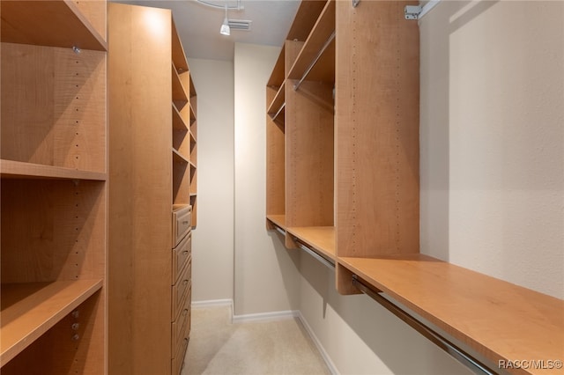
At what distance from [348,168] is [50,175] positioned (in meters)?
0.93

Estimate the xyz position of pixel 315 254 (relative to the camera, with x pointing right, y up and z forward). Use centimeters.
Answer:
(18, -37, 150)

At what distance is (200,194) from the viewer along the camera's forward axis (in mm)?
3143

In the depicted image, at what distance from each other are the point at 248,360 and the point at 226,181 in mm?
1823

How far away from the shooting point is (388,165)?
3.55 ft

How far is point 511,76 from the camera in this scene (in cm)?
75

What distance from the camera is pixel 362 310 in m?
1.53

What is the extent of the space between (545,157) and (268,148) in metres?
2.31

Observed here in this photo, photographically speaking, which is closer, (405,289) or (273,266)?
(405,289)

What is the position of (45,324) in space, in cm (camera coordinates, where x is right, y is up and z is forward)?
(-55, -32, 64)

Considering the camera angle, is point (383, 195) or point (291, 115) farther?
point (291, 115)

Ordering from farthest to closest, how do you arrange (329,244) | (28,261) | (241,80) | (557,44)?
(241,80) → (329,244) → (28,261) → (557,44)

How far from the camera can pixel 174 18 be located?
2.34 m

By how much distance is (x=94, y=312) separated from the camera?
3.00 ft

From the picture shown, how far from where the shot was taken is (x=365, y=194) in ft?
3.51

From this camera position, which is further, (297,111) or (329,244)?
(297,111)

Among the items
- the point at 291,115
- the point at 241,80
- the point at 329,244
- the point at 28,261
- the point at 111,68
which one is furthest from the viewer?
the point at 241,80

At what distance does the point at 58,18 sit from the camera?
774 millimetres

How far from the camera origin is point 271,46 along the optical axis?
2838mm

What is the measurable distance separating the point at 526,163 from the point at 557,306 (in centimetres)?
35

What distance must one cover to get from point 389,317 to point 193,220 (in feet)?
7.63

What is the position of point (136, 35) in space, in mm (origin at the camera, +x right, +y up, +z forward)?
(-872, 909, 1625)

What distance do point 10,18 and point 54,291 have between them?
0.79 m
